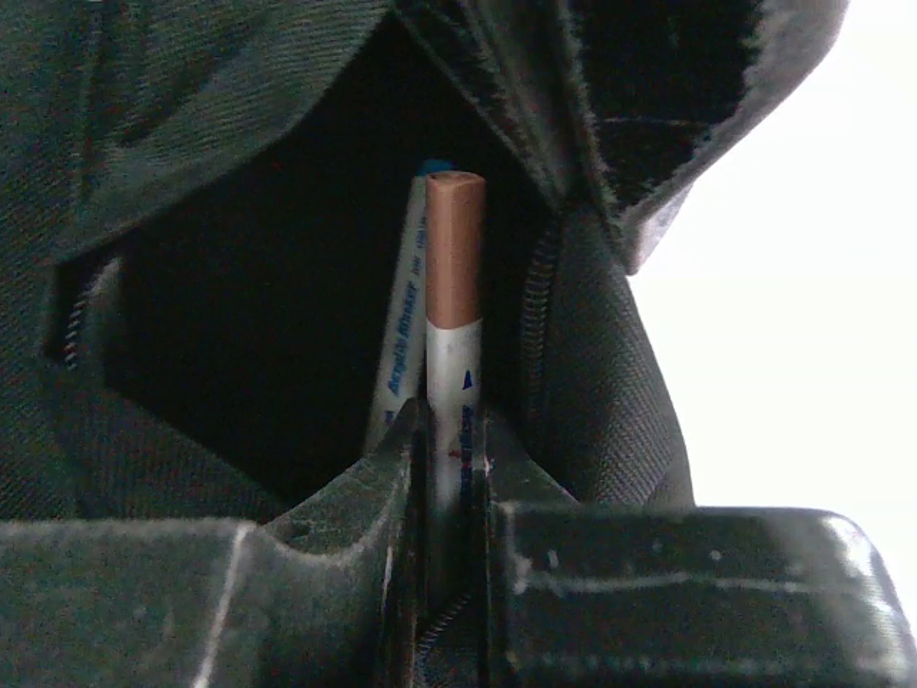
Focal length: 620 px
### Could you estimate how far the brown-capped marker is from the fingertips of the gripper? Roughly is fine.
50 mm

